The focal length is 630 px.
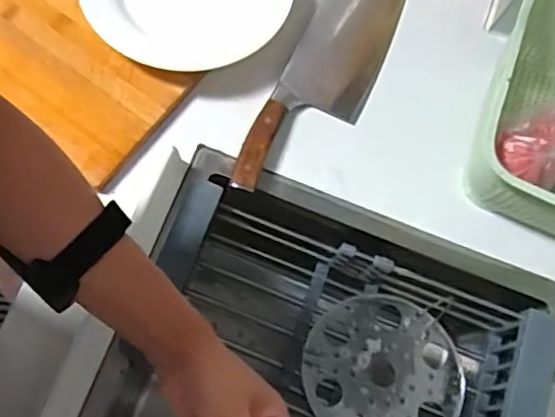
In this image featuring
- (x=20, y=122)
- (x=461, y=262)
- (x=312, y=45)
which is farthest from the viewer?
(x=312, y=45)

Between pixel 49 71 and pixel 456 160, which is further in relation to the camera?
pixel 456 160

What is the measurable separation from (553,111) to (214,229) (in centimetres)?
34.4

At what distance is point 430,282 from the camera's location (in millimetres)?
663

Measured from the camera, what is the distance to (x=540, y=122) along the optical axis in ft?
1.971

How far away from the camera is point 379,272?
66.9cm

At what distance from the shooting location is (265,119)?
64.8cm

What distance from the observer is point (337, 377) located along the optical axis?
668 mm

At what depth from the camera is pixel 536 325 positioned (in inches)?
25.52

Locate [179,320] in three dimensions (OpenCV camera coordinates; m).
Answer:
(-0.066, 0.075, 0.417)

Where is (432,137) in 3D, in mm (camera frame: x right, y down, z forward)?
(179, -84, 780)

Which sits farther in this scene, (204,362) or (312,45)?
(312,45)

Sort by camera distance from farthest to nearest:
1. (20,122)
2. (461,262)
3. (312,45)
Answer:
(312,45) > (461,262) > (20,122)

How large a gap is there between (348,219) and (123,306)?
0.308 meters

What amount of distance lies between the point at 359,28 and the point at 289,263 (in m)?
0.275

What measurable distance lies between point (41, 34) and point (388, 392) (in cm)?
52.1

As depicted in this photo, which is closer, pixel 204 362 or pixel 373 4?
pixel 204 362

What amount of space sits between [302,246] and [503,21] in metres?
0.334

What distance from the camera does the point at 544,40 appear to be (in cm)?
69.3

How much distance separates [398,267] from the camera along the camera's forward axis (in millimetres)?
660

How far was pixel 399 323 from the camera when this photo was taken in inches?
27.47

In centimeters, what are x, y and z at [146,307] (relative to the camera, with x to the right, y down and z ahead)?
(-8.7, 6.6, 40.9)

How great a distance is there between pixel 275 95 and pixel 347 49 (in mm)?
105
